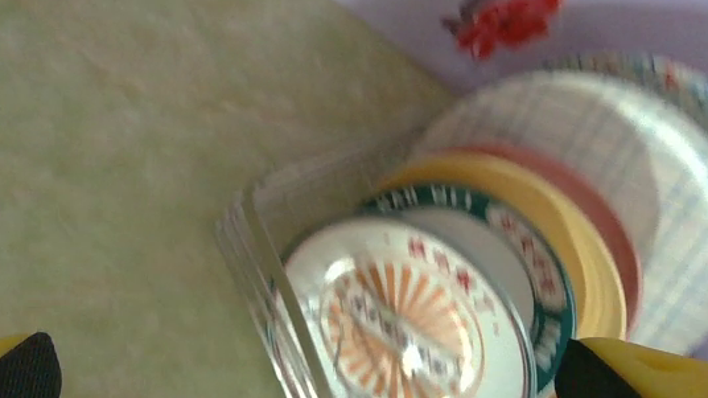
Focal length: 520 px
Which way the pink plate at (604,225) moves to reach the small white sunburst plate at (415,343), left or right in the image: left.
To avoid the white grid plate at (639,168), the gripper should sidestep left.
The gripper is, relative to the green-rimmed plate at (511,232) in this image, on the left.
